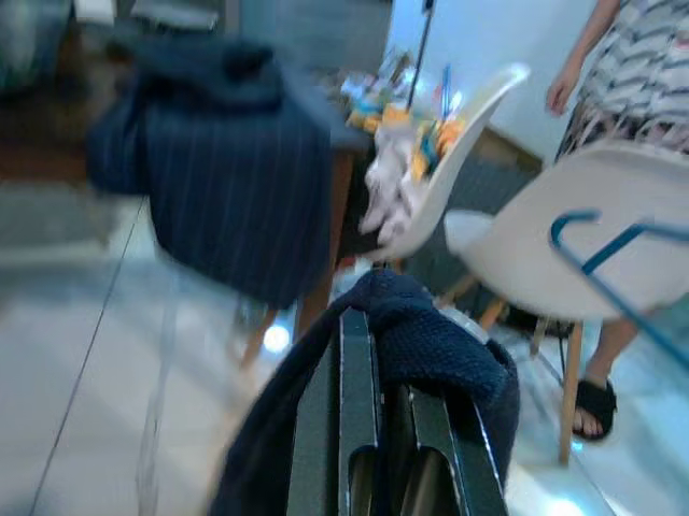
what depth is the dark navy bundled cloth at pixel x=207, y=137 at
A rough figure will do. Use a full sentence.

The estimated depth of the dark navy bundled cloth at pixel x=207, y=137 from the camera is 48 cm.

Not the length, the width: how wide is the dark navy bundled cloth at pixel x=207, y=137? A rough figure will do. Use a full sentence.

The real-world width of the dark navy bundled cloth at pixel x=207, y=137 is close to 27 cm.

